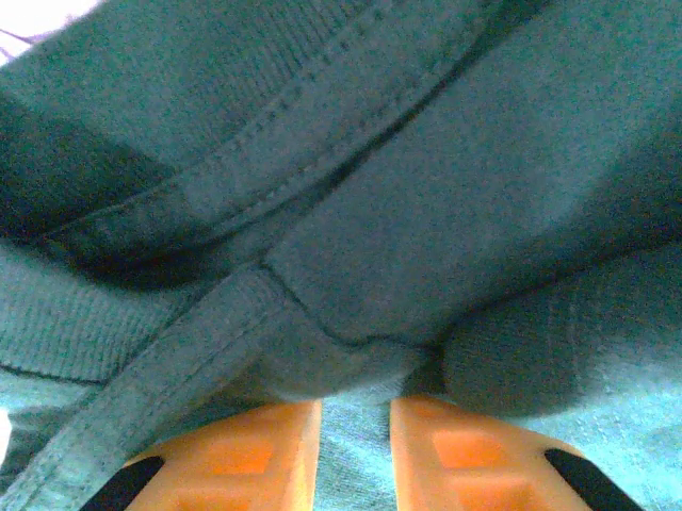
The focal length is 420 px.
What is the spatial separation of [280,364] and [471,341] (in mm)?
33

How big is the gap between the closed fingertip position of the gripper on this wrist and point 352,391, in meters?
0.018

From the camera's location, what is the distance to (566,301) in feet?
0.203

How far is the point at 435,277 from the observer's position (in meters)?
0.066

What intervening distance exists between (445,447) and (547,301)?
30 mm

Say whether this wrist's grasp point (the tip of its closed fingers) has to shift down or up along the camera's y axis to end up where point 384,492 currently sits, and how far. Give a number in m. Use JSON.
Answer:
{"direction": "down", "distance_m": 0.030}

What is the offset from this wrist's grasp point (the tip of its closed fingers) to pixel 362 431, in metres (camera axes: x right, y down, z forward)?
(0.002, 0.006, 0.001)

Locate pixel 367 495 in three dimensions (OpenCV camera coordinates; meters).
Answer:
(0.006, 0.065, 0.111)

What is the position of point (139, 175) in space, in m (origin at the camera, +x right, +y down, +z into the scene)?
(-0.030, -0.012, 0.061)

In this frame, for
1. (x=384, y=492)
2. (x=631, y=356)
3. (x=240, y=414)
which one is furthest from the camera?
(x=384, y=492)

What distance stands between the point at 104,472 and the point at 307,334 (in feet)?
0.135

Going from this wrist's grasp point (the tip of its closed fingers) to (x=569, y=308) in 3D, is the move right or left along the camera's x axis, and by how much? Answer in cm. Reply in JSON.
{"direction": "right", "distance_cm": 3.1}

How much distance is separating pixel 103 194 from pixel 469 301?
6.1 cm

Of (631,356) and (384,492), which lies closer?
(631,356)

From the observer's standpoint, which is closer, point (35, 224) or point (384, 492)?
point (35, 224)

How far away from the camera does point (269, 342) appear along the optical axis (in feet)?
0.221

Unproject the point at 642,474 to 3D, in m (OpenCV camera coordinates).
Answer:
(0.071, 0.052, 0.098)

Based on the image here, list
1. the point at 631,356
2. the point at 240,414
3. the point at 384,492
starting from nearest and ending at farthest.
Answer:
the point at 631,356 < the point at 240,414 < the point at 384,492

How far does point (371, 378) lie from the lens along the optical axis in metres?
0.076

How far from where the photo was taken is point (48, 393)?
0.064 m

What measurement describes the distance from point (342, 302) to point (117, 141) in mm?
41

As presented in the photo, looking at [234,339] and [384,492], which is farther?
[384,492]

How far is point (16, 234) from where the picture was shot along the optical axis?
6.3 cm

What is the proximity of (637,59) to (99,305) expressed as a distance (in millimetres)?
85

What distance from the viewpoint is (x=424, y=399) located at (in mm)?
83

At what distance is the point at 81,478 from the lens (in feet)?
0.226

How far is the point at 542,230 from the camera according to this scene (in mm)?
64
